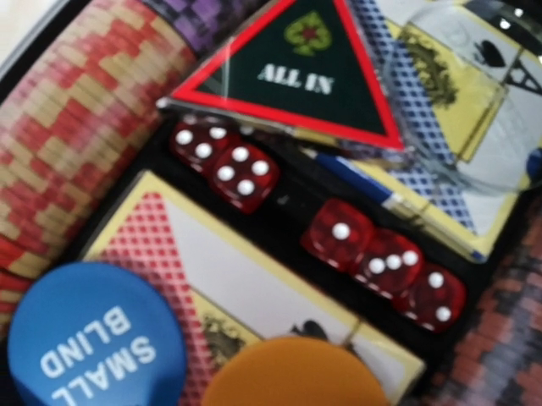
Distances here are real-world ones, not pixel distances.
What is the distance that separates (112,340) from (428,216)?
8.9 centimetres

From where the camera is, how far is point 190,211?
113 millimetres

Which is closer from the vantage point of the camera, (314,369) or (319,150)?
(314,369)

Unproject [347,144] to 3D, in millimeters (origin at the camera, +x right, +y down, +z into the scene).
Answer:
(21, -15, 109)

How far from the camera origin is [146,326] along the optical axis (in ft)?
0.338

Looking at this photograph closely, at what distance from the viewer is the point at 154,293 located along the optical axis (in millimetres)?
105

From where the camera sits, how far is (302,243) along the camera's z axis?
0.120 m

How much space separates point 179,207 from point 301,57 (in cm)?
5.1

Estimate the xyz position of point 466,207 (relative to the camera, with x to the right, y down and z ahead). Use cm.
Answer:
(5.6, 0.1, 11.4)

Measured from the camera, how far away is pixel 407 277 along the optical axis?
0.115 meters

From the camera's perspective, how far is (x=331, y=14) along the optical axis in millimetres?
114

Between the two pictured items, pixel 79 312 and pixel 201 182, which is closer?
pixel 79 312

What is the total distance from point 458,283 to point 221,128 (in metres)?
0.080

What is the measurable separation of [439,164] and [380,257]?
0.030 meters

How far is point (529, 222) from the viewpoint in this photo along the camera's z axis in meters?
0.110

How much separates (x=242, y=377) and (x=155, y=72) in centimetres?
7.9

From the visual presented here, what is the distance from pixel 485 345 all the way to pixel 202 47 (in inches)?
4.26

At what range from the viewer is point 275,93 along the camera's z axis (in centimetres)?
10.9

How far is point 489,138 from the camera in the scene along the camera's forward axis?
112 mm

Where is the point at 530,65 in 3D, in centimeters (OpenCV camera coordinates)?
(8.0, -4.2, 11.6)
